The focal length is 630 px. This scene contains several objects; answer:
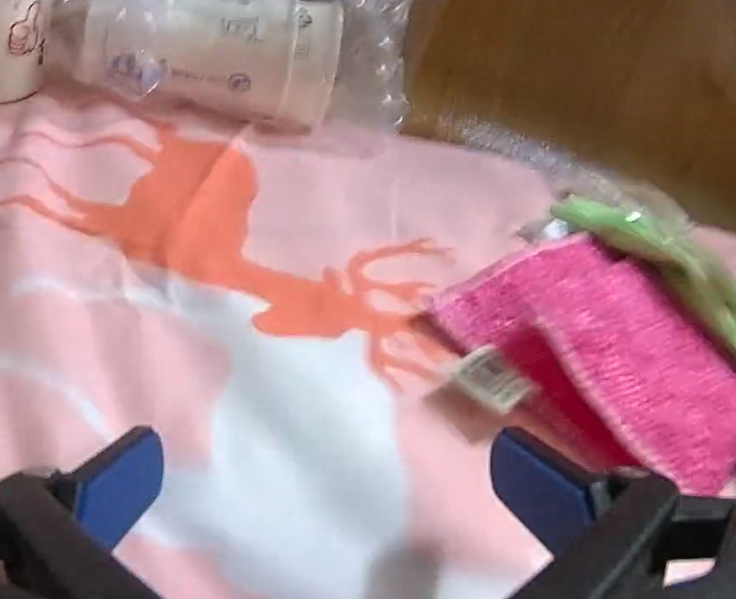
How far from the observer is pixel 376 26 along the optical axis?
32.9 cm

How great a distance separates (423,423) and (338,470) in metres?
0.034

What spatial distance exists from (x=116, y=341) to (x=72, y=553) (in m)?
0.103

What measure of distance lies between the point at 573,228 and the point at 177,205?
184 millimetres

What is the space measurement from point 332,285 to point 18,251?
0.359 feet

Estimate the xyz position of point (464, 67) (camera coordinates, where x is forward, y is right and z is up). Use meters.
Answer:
(0.409, 0.068, 0.160)

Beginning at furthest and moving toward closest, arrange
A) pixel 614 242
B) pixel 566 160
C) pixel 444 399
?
pixel 566 160
pixel 614 242
pixel 444 399

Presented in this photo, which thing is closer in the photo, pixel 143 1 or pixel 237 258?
pixel 237 258

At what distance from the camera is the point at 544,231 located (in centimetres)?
29.5

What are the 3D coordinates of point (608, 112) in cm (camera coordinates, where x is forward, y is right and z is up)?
(42.8, 18.1, 13.8)

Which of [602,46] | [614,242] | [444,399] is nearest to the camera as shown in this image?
[444,399]

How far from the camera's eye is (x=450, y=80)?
0.414 metres

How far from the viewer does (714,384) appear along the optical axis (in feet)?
0.655

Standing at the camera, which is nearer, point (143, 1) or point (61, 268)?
point (61, 268)

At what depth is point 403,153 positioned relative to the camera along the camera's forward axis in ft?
1.197

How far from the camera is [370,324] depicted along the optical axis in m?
0.211

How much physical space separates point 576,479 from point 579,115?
1.277 ft

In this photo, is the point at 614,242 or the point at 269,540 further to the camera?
the point at 614,242

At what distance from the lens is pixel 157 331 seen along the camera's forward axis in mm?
175

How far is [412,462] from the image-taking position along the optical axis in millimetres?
164

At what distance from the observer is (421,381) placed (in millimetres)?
193

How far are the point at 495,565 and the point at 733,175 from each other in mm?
449

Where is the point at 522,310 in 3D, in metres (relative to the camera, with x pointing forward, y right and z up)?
(0.204, 0.052, -0.004)
